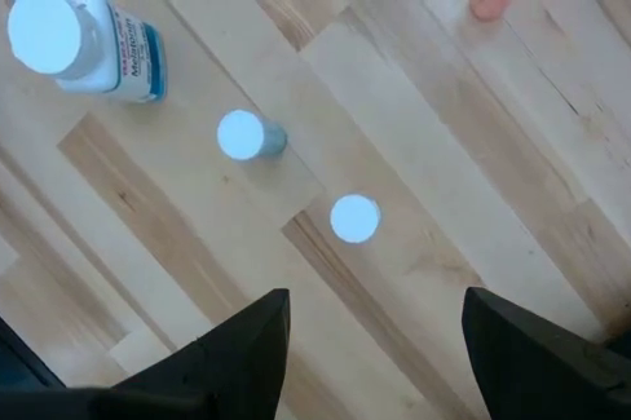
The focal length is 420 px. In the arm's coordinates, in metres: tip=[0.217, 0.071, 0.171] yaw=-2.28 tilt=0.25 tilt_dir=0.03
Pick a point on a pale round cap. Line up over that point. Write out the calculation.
Pale round cap: at (356, 212)
Going straight down, the gripper lands at: (402, 218)
Error right in the picture ≈ -0.024 m
Error up in the picture ≈ 0.011 m
Picture right, in the arm's axes = (cos(yaw), sin(yaw)) = (cos(-2.28), sin(-2.28)) = (-0.651, -0.759)
Picture up, in the arm's axes = (-sin(yaw), cos(yaw)) = (0.759, -0.651)
Move = error right × picture right + error up × picture up = -0.024 × (-0.651, -0.759) + 0.011 × (0.759, -0.651) = (0.024, 0.011) m
New position = tip + move = (0.217, 0.071) + (0.024, 0.011) = (0.241, 0.082) m
Length of the move = √(0.024² + 0.011²) = 0.026 m
Lined up already (within 0.02 m)? 0.026 ≥ 0.02, so no
